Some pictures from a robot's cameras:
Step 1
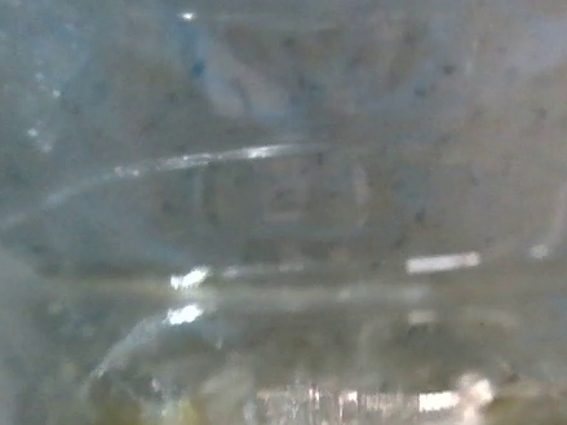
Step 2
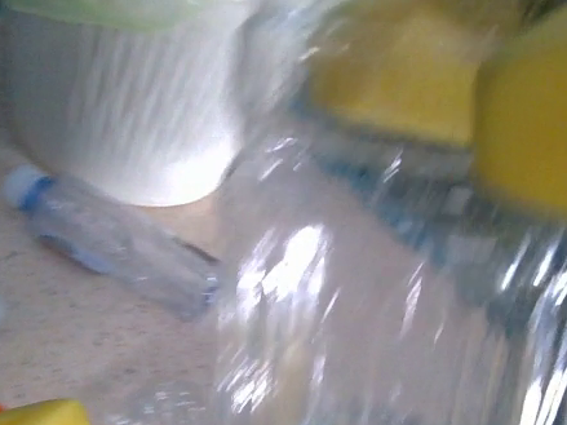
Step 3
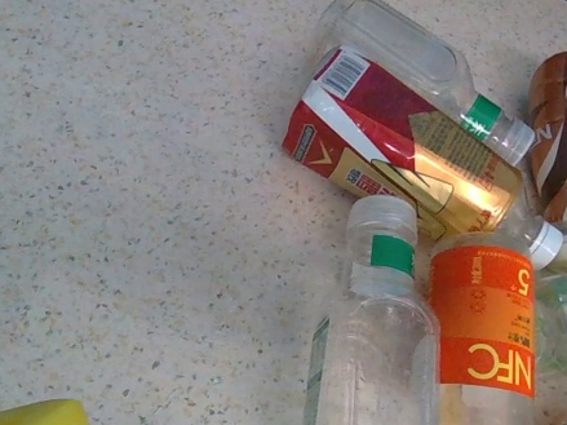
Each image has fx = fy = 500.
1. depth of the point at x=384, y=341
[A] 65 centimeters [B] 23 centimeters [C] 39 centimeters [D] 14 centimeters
B
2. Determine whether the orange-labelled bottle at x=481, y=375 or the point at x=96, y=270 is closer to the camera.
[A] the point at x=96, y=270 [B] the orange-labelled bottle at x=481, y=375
B
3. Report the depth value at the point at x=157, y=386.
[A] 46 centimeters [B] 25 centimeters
B
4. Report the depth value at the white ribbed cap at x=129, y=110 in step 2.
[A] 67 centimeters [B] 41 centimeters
B
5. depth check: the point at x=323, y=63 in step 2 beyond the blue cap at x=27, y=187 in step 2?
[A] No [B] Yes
A
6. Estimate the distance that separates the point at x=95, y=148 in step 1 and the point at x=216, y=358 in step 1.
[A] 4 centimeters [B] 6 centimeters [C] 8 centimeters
A
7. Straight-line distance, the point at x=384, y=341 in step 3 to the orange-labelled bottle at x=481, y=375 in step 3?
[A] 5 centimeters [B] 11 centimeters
A
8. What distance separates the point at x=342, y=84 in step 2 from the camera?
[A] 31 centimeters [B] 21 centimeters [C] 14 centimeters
C
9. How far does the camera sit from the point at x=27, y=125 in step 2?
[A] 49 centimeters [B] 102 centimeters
A
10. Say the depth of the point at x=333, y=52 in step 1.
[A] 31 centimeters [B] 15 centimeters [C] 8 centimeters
C
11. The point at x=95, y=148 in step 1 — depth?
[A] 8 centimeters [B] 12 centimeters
A
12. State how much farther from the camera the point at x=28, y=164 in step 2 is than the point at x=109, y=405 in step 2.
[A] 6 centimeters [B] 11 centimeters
B
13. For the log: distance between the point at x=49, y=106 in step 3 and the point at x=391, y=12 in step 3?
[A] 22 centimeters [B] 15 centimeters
A
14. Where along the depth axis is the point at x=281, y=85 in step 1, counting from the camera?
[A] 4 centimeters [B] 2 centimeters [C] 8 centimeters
C
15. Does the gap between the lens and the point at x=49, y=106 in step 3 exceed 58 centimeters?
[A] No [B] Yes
A
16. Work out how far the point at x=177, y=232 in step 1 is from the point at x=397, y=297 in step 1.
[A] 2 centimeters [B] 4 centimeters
B
